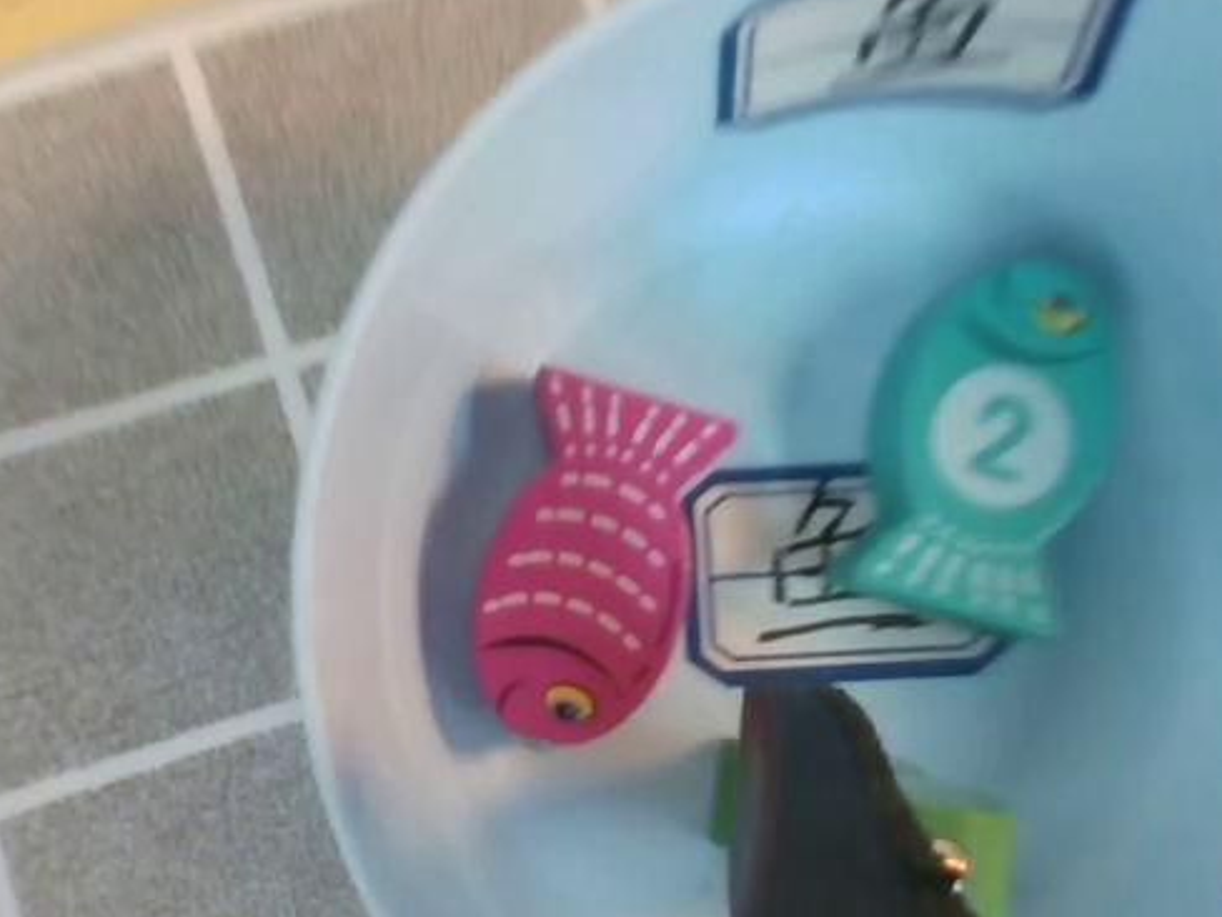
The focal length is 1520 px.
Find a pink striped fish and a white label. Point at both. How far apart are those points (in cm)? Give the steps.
Pink striped fish: pixel (582, 597), depth ~ 16.2 cm
White label: pixel (972, 26), depth ~ 14.7 cm
Difference across the image ~ 6.7 cm
Depth difference = 16.2 - 14.7 = 1.5 cm
Total distance = sqrt(difference across the image**2 + depth difference**2) = sqrt(6.7**2 + 1.5**2) = 6.9 cm
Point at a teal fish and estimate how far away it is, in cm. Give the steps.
Pixel: (1000, 384)
Edge pixels: (940, 614), (1038, 261)
Size in pixels = sqrt((1038 - 940)**2 + (614 - 261)**2) = 366 px
Physical size ~ 4.0 cm
Depth = focal length * physical size / size in pixels = 1520 * 4.0 / 366 = 16.6 cm
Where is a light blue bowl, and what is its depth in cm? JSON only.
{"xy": [732, 269], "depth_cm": 17.7}
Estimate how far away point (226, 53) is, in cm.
17.8
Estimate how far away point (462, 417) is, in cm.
17.0
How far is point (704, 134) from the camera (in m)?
0.159
